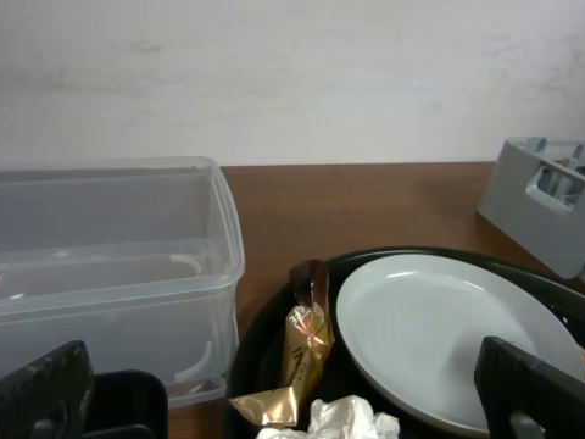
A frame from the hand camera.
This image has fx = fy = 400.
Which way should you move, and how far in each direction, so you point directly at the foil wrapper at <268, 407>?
Left by 0.011 m, then down by 0.132 m

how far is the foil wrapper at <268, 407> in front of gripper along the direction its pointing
Approximately 0.092 m

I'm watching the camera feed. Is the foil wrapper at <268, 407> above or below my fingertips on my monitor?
Below

